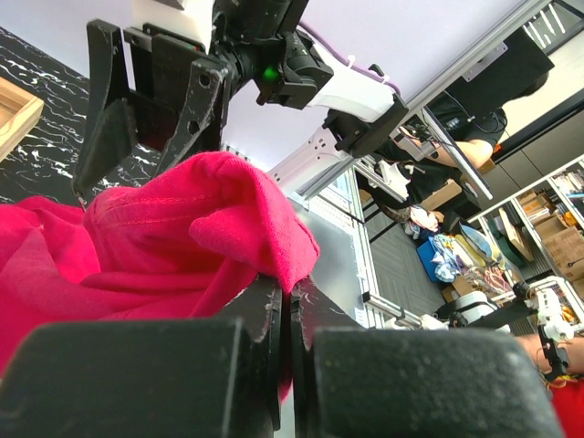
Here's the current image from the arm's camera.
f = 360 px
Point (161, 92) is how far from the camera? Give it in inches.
10.6 in
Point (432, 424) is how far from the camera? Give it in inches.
1.3 in
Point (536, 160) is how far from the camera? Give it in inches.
162.7 in
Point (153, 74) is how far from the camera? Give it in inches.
10.3 in
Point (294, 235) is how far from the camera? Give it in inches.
4.8 in
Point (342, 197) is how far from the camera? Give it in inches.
50.8 in
